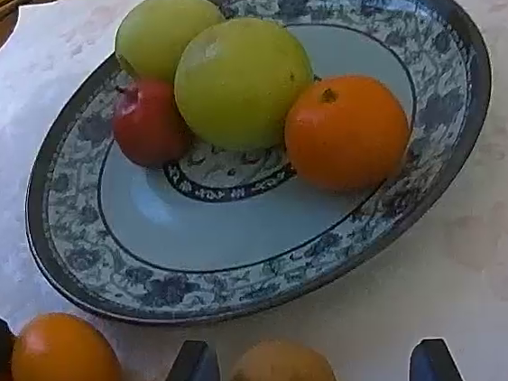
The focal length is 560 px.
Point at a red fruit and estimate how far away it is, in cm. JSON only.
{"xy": [147, 125], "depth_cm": 18.5}
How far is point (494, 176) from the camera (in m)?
0.164
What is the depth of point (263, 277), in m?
0.155
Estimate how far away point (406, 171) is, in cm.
16.5
